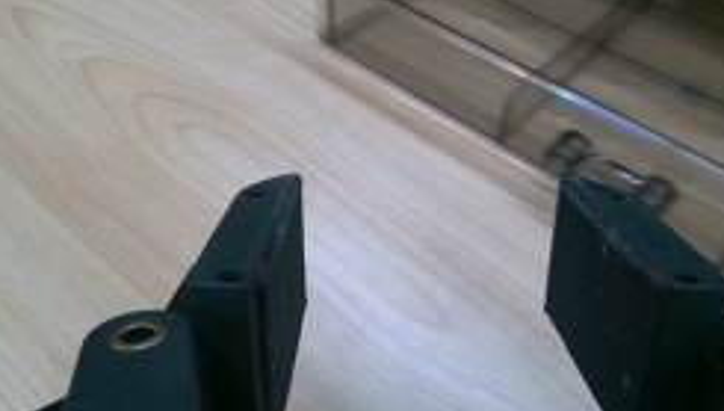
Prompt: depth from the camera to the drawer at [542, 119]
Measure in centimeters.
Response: 18.0 cm.

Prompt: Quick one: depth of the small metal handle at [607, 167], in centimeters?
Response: 17.1 cm.

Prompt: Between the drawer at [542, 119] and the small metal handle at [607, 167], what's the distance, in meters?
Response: 0.022 m.

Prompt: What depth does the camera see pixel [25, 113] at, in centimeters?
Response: 20.3 cm.

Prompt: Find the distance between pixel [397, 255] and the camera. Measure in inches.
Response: 6.6 in.

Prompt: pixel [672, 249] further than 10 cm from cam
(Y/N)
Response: N.

